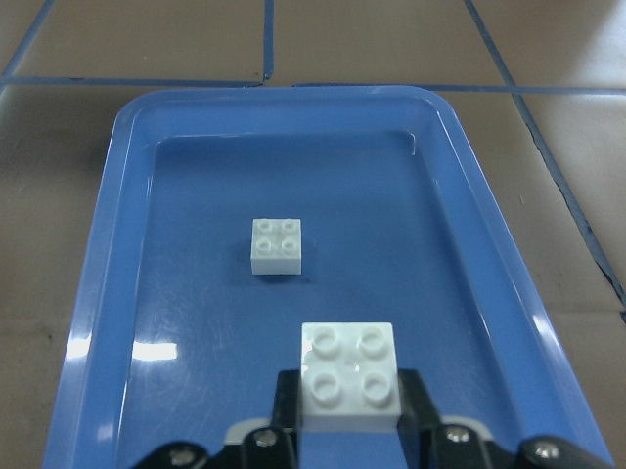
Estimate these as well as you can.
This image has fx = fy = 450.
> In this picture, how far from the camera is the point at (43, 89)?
roughly 40.6 centimeters
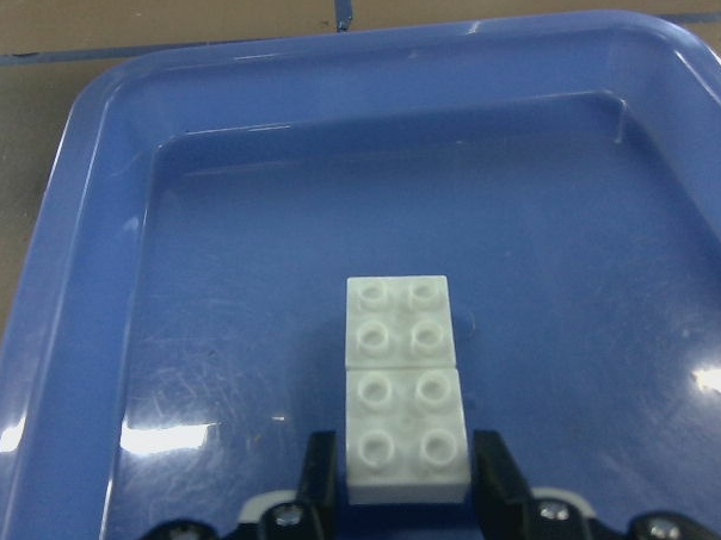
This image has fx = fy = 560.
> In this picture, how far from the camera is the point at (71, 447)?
roughly 15.6 centimeters
